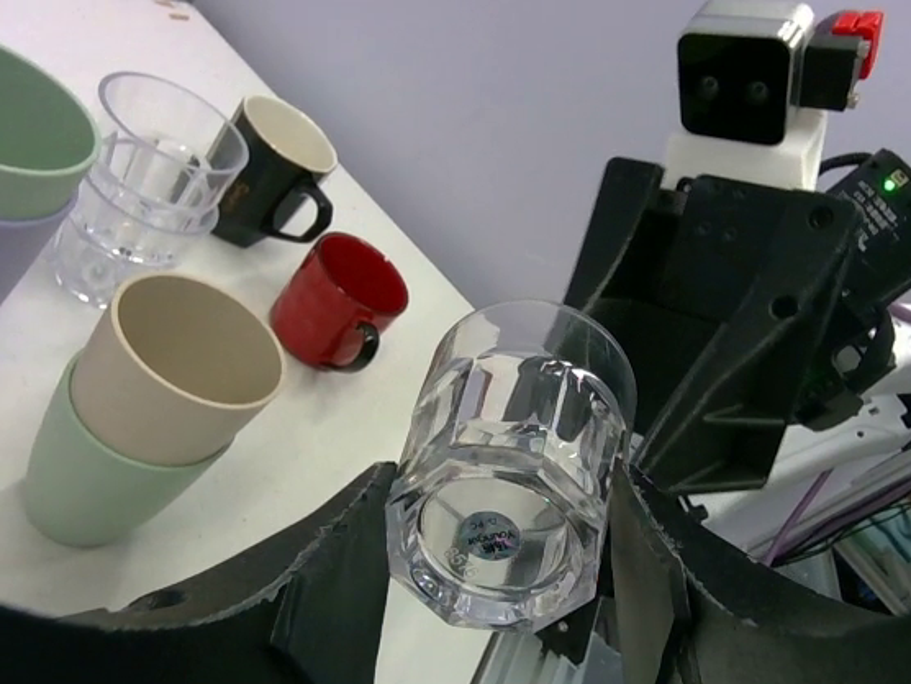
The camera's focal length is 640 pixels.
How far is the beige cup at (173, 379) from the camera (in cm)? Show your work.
Actual size: about 8.8 cm
Opposite edges: (129, 456), (225, 293)
Size in the image = sqrt((225 - 129)^2 + (456 - 293)^2) = 189 px
Depth = focal length * actual size / size in the image = 640 * 8.8 / 189 = 29.8 cm
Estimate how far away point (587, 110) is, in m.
0.746
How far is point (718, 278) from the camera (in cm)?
23.2
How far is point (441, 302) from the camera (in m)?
0.768
